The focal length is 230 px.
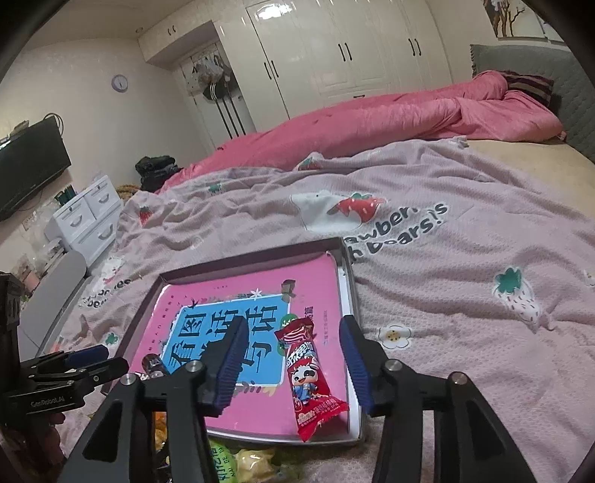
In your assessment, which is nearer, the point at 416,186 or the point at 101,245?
the point at 416,186

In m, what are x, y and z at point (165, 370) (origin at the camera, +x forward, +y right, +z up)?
(0.200, -0.150, -0.142)

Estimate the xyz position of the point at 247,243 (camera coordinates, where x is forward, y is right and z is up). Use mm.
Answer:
(386, -84, -3)

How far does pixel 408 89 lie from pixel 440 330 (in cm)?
270.8

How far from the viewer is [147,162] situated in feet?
5.856

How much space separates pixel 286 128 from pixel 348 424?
2.760 ft

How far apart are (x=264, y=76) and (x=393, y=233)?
8.249 ft

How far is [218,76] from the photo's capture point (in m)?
2.392

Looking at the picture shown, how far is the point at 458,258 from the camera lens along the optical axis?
0.201 m

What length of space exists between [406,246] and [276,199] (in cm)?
24.4

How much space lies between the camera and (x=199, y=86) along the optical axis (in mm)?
2492

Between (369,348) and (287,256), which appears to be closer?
(369,348)

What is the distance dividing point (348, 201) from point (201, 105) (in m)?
3.380

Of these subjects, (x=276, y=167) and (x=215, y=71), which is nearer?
(x=276, y=167)

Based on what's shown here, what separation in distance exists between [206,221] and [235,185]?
0.137m

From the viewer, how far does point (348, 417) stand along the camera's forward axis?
11.7 centimetres

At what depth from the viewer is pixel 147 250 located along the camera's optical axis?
17.46 inches

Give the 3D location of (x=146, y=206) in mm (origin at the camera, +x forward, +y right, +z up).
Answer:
(630, -488, 123)

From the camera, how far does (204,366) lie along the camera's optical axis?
0.231 ft

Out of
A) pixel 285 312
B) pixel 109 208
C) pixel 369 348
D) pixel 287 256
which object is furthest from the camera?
pixel 109 208

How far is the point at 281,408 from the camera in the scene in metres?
0.156

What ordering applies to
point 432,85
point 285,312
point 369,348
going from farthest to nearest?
1. point 432,85
2. point 285,312
3. point 369,348

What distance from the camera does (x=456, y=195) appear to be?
0.967ft
